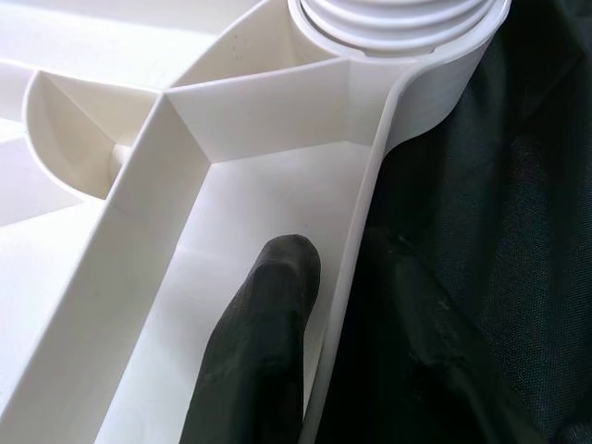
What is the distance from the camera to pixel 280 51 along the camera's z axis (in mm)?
131

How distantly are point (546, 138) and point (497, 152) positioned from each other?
0.01 m

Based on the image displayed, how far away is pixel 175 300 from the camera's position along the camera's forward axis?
0.12 m

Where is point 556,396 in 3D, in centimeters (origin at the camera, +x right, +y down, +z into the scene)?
(5.9, 4.0, 8.5)

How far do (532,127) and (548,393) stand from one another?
8.0 centimetres

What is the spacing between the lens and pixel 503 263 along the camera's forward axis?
0.10 m

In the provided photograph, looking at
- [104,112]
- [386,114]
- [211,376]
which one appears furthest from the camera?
[104,112]

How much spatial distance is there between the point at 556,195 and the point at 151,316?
0.414 ft

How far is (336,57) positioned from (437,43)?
2.6 centimetres

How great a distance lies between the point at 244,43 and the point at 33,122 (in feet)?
0.25

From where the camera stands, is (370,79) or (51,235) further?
(51,235)

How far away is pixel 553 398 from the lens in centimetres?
8.5

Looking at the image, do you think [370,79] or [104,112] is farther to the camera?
[104,112]

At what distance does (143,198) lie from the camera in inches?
4.29

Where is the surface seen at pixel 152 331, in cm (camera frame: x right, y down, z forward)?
(-4.5, 3.4, 11.4)

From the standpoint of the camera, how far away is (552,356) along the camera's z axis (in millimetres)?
89

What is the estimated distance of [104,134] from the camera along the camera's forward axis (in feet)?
0.45

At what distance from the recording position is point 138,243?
10.8cm

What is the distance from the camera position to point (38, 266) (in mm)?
128

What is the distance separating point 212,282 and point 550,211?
101mm

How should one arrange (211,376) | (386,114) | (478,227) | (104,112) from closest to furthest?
1. (211,376)
2. (386,114)
3. (478,227)
4. (104,112)

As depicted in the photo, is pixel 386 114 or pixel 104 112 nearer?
pixel 386 114

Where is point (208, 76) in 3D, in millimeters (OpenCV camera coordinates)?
(-31, -49, 126)
